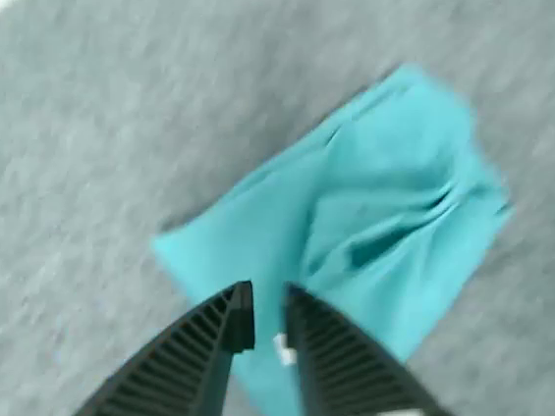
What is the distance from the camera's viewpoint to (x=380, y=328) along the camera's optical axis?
0.751ft

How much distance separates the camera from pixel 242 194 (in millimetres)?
250

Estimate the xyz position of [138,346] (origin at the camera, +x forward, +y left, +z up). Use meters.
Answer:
(0.242, 0.076, -0.076)

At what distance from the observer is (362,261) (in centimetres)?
23.8

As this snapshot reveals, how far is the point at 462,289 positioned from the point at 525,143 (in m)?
0.090

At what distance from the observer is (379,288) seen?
0.232 meters

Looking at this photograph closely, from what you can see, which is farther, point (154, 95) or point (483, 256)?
point (154, 95)

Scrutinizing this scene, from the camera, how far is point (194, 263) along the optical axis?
0.245 metres

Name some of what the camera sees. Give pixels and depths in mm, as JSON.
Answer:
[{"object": "teal shirt", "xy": [389, 219], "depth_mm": 240}]

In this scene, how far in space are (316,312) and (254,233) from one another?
13.0 centimetres

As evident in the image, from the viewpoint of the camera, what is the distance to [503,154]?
24.8 cm

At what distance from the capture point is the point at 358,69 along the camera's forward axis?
267mm

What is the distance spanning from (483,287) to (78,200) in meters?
0.233

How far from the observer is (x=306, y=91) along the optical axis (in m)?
0.266

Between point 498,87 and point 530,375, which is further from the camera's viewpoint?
point 498,87

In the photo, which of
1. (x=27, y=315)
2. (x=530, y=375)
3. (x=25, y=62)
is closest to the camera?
(x=530, y=375)

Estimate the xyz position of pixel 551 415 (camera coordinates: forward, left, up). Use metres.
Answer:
(0.218, -0.137, -0.104)

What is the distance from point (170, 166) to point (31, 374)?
138 mm
